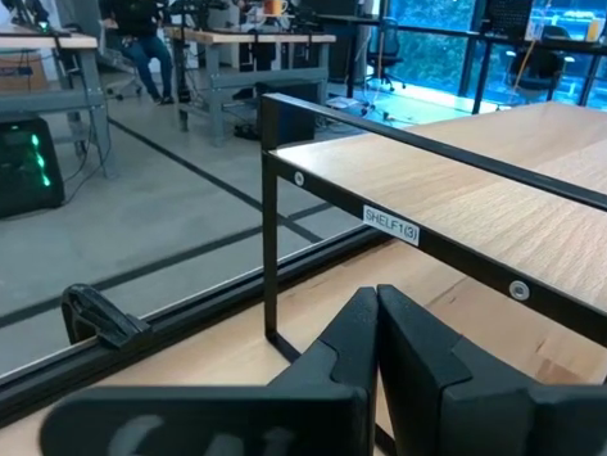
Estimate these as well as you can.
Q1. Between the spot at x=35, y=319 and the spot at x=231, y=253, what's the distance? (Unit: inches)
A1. Best guess: 32.1 in.

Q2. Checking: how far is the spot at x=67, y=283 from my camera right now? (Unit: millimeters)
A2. I'd say 1836 mm.

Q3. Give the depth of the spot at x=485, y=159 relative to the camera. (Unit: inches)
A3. Estimated at 5.7 in.

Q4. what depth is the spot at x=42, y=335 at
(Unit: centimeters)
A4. About 155.9 cm.

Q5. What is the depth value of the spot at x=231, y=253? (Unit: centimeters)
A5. The camera is 205.3 cm from the spot at x=231, y=253.

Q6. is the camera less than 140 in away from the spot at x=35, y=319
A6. yes

